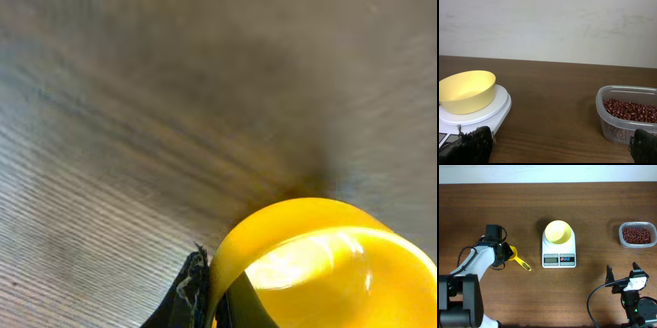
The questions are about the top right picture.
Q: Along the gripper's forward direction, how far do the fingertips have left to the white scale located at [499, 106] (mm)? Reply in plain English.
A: Projected onto the approach axis, the distance from the fingertips to the white scale located at [499, 106] comes to 196 millimeters.
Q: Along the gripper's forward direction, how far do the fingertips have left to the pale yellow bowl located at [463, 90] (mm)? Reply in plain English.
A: Projected onto the approach axis, the distance from the fingertips to the pale yellow bowl located at [463, 90] comes to 238 millimeters.
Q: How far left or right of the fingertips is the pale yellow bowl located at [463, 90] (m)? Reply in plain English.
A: The horizontal offset in the image from the tool tip to the pale yellow bowl located at [463, 90] is 0.243 meters left.
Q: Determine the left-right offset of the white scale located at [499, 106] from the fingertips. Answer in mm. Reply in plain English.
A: The left-right offset of the white scale located at [499, 106] with respect to the end effector is 142 millimeters left.
